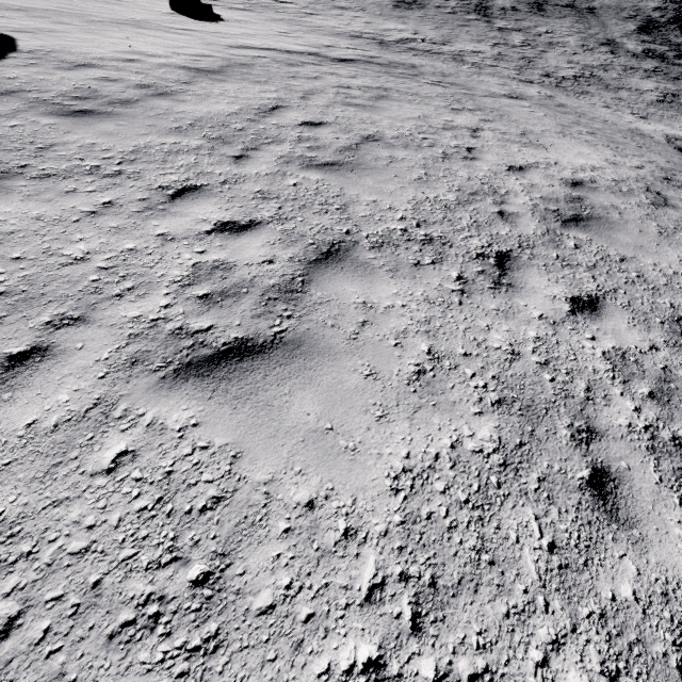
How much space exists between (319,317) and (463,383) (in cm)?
136

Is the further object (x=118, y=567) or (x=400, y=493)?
(x=400, y=493)

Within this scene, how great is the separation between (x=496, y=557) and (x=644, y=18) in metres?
60.1

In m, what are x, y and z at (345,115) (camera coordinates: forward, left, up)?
(7.49, -0.11, 4.95)

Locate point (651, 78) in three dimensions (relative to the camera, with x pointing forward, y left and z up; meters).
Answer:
(25.45, -23.19, 19.61)

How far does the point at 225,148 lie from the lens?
5402mm

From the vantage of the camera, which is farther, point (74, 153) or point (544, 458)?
point (74, 153)

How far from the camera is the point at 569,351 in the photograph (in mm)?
3318

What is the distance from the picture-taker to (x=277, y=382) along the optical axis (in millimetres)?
2539

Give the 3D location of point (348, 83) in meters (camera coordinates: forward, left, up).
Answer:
(10.12, -0.24, 7.64)

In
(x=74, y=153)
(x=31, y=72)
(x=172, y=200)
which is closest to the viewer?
(x=172, y=200)

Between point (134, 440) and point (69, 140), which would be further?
point (69, 140)

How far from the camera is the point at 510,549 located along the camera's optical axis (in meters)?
2.00

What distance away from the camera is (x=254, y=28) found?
15.7 meters

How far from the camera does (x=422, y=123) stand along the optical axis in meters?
8.20

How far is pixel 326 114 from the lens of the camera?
288 inches

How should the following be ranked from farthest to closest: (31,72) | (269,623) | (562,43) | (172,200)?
(562,43) → (31,72) → (172,200) → (269,623)

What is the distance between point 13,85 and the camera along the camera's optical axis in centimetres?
580

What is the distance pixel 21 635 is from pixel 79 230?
338cm

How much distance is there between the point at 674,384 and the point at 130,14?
19526mm

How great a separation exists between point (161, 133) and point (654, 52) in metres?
46.2

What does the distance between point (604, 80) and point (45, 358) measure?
110 ft

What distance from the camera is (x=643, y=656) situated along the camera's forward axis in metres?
1.75
